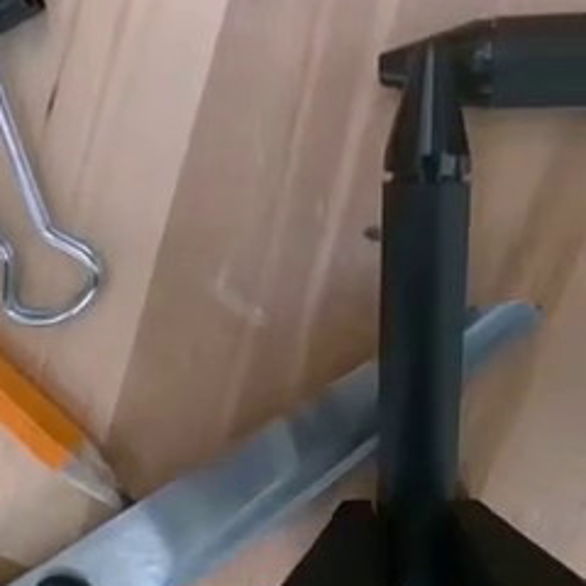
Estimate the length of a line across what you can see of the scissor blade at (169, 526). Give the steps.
Real span ~ 1.4 cm
Opposite edges: (149, 494), (201, 577)
Span in pixels = sqrt((201 - 149)**2 + (577 - 494)**2) = 98 px
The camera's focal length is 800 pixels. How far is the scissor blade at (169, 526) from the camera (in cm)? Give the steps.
Depth = focal length * real span / span in pixels = 800 * 1.4 / 98 = 11.4 cm
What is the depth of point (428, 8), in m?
0.09
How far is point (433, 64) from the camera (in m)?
0.09
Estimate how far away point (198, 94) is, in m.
0.10
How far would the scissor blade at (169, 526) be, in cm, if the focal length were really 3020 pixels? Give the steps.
Depth = focal length * real span / span in pixels = 3020 * 1.4 / 98 = 43.1 cm
